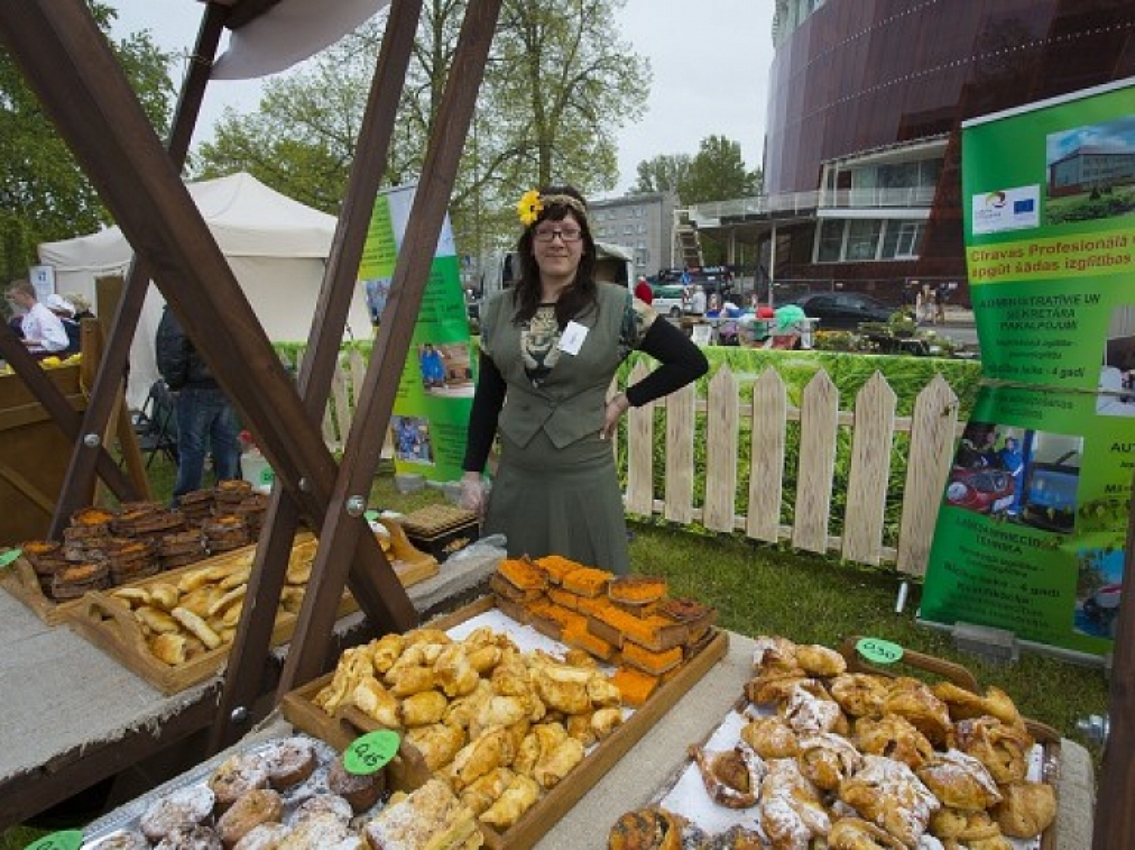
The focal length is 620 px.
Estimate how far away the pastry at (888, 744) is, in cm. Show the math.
Opposite edges: (854, 725), (934, 752)
Physical size ≈ 15.6 cm
Size in pixels = sqrt((934 - 854)^2 + (752 - 725)^2) = 84 px
Distance = focal length * physical size / size in pixels = 620 * 15.6 / 84 = 115.1 cm
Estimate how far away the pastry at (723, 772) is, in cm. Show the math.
Opposite edges: (694, 761), (763, 762)
Physical size ≈ 12.3 cm
Size in pixels = sqrt((763 - 694)^2 + (762 - 761)^2) = 69 px
Distance = focal length * physical size / size in pixels = 620 * 12.3 / 69 = 110.5 cm
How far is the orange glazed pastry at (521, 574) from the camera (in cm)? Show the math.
Opposite edges: (502, 560), (544, 588)
Physical size ≈ 14.0 cm
Size in pixels = sqrt((544 - 502)^2 + (588 - 560)^2) = 50 px
Distance = focal length * physical size / size in pixels = 620 * 14.0 / 50 = 173.6 cm
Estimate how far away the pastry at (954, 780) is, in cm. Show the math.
Opposite edges: (935, 753), (984, 809)
Physical size ≈ 12.6 cm
Size in pixels = sqrt((984 - 935)^2 + (809 - 753)^2) = 74 px
Distance = focal length * physical size / size in pixels = 620 * 12.6 / 74 = 105.6 cm
